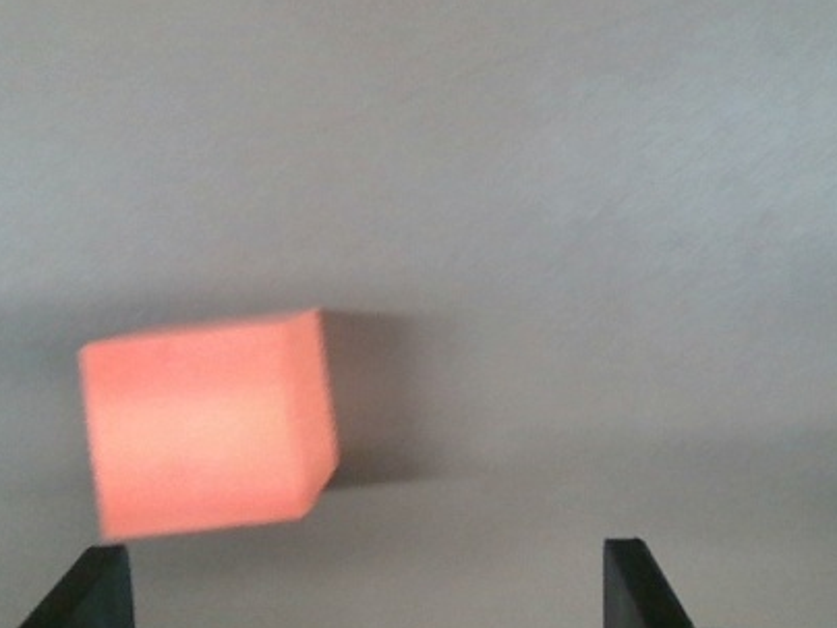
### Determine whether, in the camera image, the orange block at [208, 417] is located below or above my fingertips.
In the camera image, the orange block at [208, 417] is above the fingertips.

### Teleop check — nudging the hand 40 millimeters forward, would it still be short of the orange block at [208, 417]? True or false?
True

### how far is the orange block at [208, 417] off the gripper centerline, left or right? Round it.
Just about 5 centimeters left.

